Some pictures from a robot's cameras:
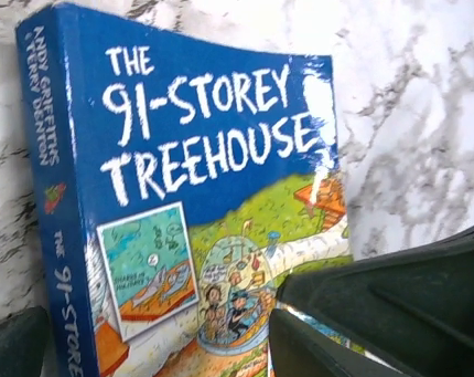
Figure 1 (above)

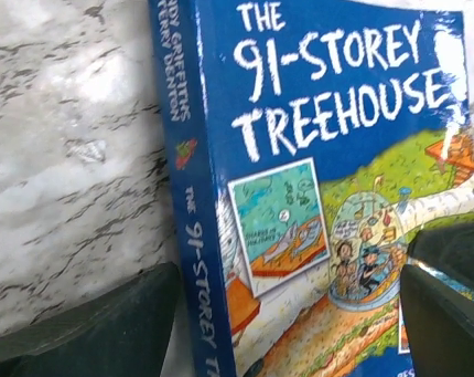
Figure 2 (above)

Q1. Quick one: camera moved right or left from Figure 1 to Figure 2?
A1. left

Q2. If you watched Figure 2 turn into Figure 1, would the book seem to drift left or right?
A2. left

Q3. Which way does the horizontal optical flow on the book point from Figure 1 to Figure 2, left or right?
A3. right

